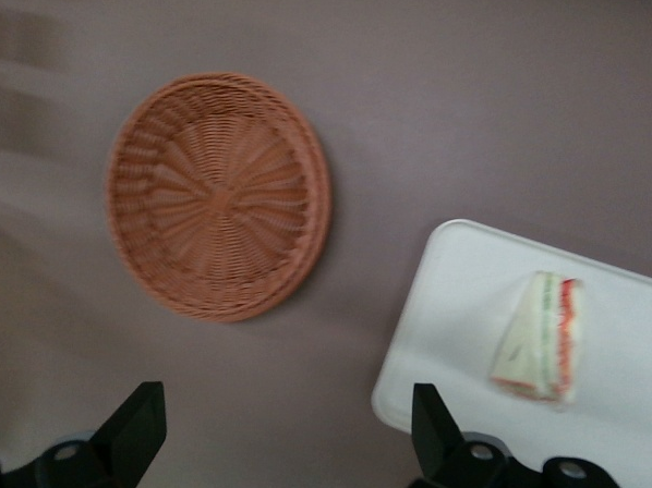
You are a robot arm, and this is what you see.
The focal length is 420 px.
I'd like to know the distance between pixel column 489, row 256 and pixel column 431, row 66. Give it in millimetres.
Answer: ~227 millimeters
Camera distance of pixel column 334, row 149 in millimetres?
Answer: ~516 millimeters
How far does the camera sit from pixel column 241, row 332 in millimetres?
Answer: ~560 millimeters
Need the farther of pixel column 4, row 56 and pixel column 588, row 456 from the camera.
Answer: pixel column 4, row 56
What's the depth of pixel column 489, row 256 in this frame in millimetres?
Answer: ~483 millimeters
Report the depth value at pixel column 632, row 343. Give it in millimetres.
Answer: ~457 millimeters
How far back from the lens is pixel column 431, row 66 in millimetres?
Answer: ~487 millimeters
